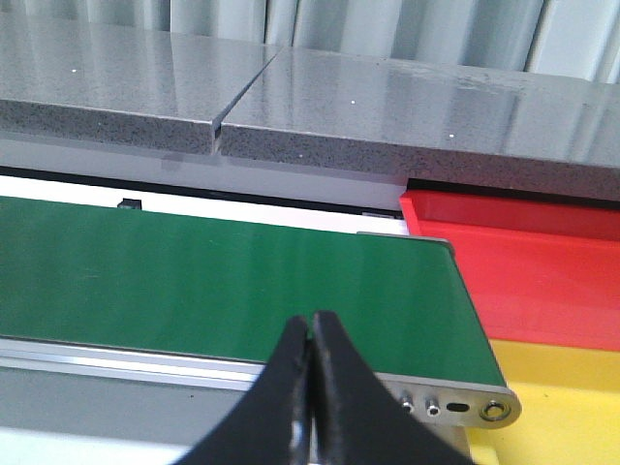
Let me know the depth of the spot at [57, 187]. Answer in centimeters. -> 54.6
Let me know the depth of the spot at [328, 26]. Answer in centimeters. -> 95.0
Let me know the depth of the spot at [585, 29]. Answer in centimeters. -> 94.0
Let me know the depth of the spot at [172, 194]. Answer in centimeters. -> 56.3
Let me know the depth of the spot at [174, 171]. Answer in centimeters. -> 55.2
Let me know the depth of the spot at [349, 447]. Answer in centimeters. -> 6.4
